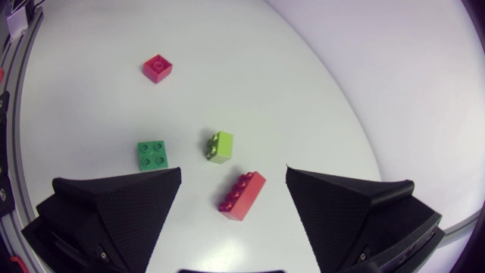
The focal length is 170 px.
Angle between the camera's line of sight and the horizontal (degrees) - 52°
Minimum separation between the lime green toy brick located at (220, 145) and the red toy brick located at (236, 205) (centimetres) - 3 cm
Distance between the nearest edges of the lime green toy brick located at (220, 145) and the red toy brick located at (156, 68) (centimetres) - 11 cm
